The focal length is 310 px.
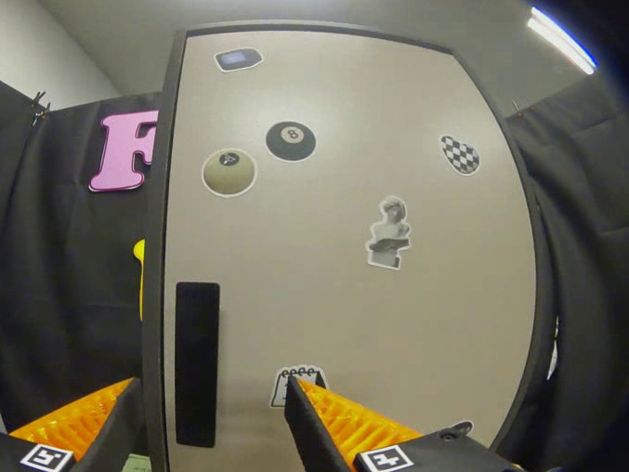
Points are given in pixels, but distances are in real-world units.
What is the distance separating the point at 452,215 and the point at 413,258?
61mm

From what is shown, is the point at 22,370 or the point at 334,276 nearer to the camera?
the point at 334,276

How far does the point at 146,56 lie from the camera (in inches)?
67.24

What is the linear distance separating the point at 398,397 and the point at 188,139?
0.309m

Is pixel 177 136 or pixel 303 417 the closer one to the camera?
pixel 303 417

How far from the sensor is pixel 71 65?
142.8 cm

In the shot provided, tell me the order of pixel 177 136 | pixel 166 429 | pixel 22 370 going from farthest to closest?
pixel 22 370 > pixel 177 136 > pixel 166 429

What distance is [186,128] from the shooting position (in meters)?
0.235

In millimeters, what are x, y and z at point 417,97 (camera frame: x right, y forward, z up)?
(122, 273, 163)

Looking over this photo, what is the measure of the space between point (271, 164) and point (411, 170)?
12.2 centimetres

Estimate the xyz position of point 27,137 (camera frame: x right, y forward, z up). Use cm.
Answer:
(-105.7, 69.2, 49.7)

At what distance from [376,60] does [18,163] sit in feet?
3.919

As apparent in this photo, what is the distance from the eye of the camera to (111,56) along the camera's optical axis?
156.5 centimetres

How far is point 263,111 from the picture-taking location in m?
0.248

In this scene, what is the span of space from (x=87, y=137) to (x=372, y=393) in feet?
3.453

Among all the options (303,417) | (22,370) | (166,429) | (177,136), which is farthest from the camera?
(22,370)

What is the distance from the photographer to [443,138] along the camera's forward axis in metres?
0.263

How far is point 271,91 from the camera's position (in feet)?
0.837

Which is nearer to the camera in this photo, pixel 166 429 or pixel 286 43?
pixel 166 429

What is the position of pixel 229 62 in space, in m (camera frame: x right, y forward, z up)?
(-0.072, 0.262, 0.214)

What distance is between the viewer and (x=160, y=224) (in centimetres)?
21.0

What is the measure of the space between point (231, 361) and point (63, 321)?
29.48 inches

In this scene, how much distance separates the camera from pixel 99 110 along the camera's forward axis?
756mm
